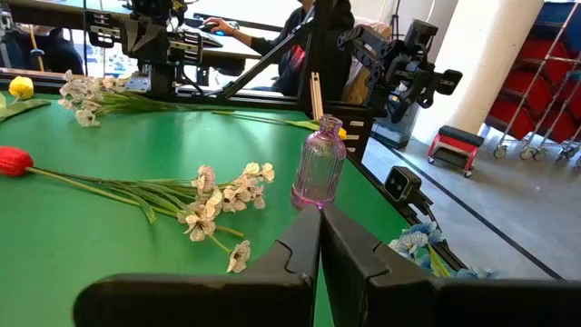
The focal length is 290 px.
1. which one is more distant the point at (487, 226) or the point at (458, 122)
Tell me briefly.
It's the point at (458, 122).
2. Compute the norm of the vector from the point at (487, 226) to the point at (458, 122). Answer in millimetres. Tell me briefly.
roughly 1475 mm
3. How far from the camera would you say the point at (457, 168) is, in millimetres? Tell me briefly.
It's about 2866 mm away.
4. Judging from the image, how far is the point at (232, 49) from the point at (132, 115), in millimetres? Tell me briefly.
~669 mm
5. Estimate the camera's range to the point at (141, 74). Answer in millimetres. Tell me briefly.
Maybe 739 mm.
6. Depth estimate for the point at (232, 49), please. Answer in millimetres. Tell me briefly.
The camera is 1148 mm from the point at (232, 49).
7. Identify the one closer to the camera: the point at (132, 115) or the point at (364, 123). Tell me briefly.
Pretty sure it's the point at (132, 115).
